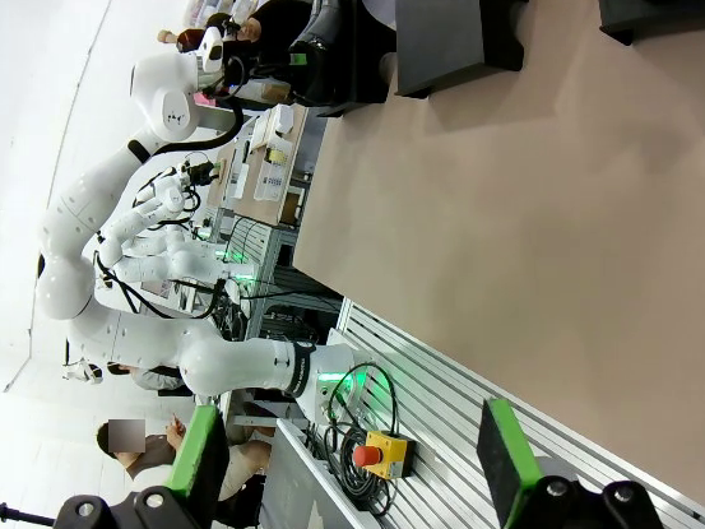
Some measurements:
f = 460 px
Which of point x=631, y=471 and point x=423, y=479 is the camera farther from?
point x=423, y=479
Which of point x=1, y=65 and point x=1, y=412 is the camera farther from?
point x=1, y=65
Which of point x=413, y=297 and point x=446, y=55 is the camera farther from?
point x=413, y=297
depth of point x=701, y=417
26.2cm
Find the distance between point x=701, y=417 and point x=1, y=65.
602.1cm
Now find how far point x=631, y=471 is from point x=413, y=297.
37.9cm
What is the distance between point x=446, y=55 and point x=423, y=479, measured point to point?
68.1cm
